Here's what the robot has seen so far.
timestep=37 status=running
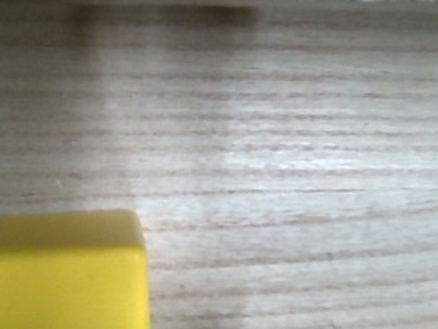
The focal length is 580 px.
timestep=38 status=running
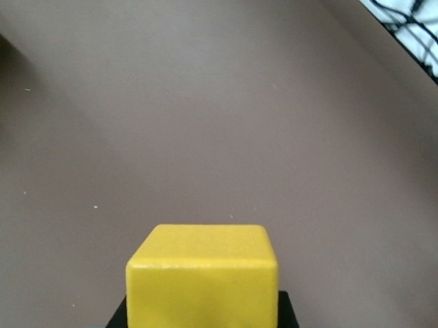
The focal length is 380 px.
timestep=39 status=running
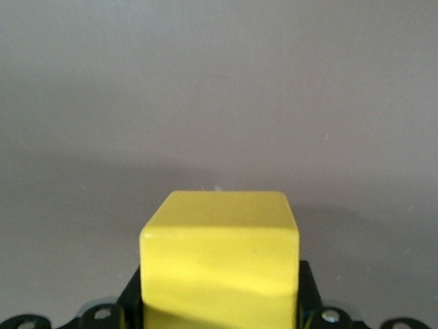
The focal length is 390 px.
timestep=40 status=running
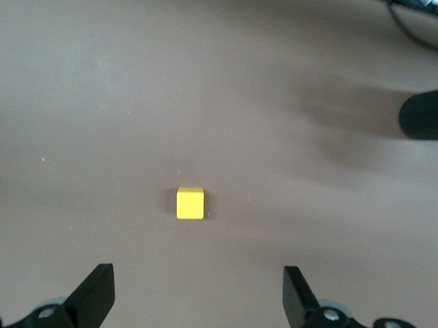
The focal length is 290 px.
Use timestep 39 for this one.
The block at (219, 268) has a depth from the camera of 13.0 cm.
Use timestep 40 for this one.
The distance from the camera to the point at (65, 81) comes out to 54.9 cm.
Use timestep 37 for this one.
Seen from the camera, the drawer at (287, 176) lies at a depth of 19.7 cm.
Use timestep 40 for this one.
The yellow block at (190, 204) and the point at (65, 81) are 33.2 cm apart.
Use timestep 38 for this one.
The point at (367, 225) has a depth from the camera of 51.1 cm.
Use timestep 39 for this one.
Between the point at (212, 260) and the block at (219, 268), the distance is 0.4 cm.
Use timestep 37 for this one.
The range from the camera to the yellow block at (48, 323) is 14.5 cm.
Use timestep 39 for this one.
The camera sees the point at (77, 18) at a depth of 23.3 cm.
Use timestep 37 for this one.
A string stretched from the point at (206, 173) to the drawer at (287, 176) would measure 2.7 cm.
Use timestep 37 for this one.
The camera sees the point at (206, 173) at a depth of 19.1 cm.
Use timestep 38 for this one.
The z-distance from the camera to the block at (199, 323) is 12.1 cm.
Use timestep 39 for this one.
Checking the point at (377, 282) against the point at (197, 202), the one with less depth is the point at (197, 202).
